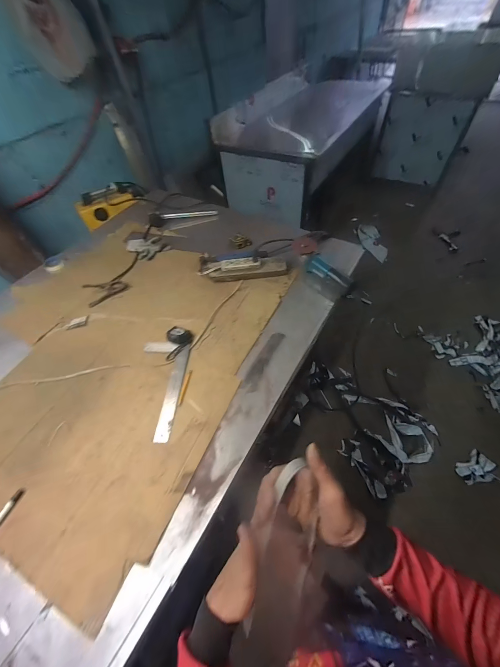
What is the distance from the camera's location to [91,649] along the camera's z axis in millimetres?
476

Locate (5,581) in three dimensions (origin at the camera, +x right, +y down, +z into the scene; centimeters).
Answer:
(-51.7, 52.4, 54.2)

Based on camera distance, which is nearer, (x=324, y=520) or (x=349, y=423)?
(x=324, y=520)

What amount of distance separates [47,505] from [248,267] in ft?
2.929

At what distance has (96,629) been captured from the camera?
489mm

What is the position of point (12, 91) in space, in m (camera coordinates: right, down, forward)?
(-1.062, -1.083, 1.149)

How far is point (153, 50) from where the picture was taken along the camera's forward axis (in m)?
1.566

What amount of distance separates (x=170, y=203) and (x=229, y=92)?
1.552m

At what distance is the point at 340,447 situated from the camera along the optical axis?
4.499 feet

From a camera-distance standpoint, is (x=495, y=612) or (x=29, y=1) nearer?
(x=495, y=612)

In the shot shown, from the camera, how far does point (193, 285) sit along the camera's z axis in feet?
3.301

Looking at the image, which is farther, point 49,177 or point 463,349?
point 463,349

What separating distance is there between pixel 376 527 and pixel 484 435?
770 mm

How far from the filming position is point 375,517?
1.188m

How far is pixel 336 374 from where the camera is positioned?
5.378 feet

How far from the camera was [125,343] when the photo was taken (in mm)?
870

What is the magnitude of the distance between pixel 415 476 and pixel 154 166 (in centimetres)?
243.2

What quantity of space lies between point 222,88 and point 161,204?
152.0 cm

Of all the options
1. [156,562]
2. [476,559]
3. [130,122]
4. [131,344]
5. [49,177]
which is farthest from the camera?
[130,122]

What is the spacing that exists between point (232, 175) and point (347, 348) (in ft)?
4.747

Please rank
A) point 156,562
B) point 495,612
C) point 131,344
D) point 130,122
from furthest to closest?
1. point 130,122
2. point 131,344
3. point 156,562
4. point 495,612

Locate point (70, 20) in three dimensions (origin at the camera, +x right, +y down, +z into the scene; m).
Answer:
(-0.820, -1.432, 1.175)

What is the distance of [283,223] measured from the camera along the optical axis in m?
1.882
